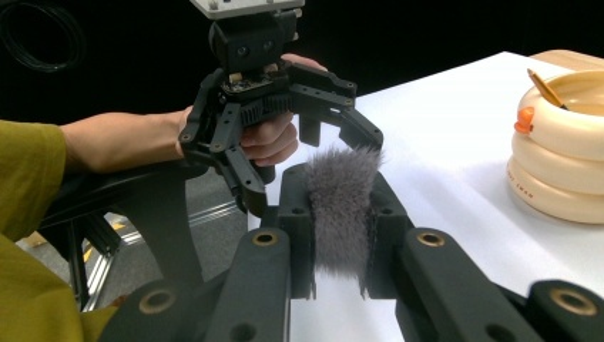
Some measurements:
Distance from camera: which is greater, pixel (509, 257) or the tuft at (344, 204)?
pixel (509, 257)
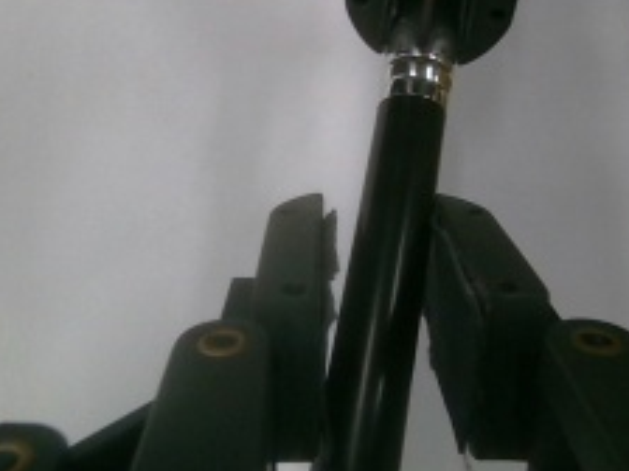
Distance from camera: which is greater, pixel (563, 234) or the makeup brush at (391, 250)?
pixel (563, 234)
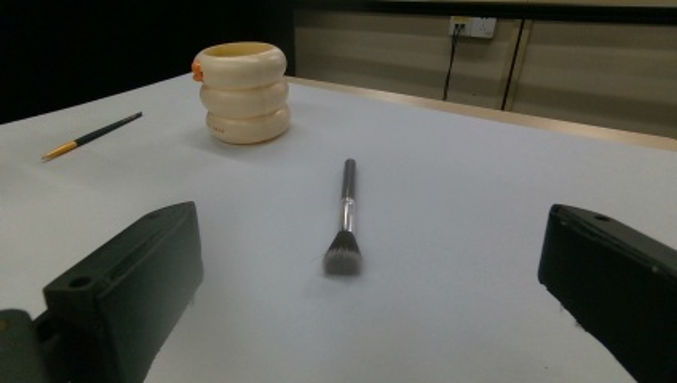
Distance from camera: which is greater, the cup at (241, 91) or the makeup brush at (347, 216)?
cup
